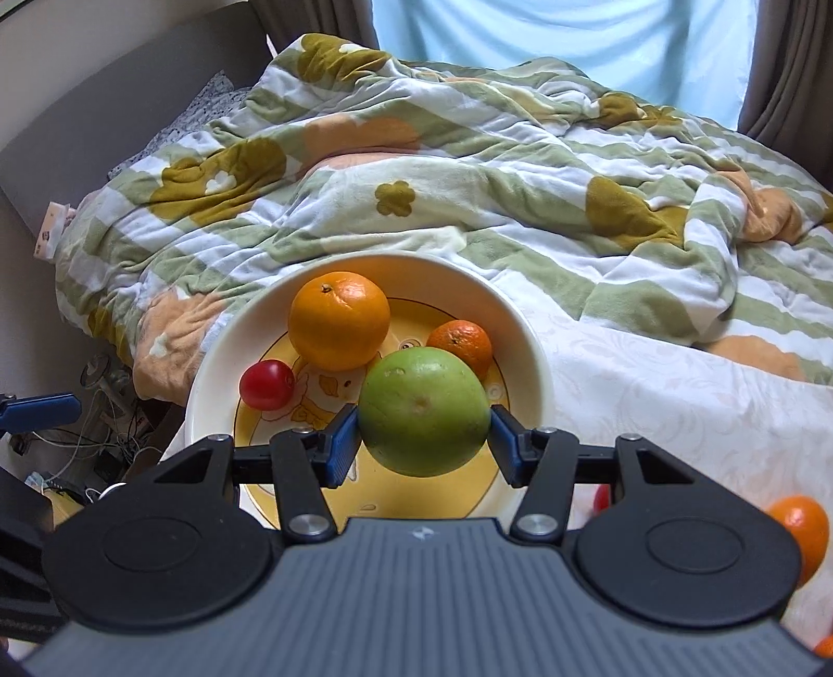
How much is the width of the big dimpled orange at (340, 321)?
About 0.054m across.

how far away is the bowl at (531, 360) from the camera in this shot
Roughly 0.185m from the viewpoint.

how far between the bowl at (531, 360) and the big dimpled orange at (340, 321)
It's about 0.098m.

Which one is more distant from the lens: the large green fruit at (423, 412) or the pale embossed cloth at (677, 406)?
Probably the pale embossed cloth.

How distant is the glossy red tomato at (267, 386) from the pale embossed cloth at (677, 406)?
Roughly 0.236m.

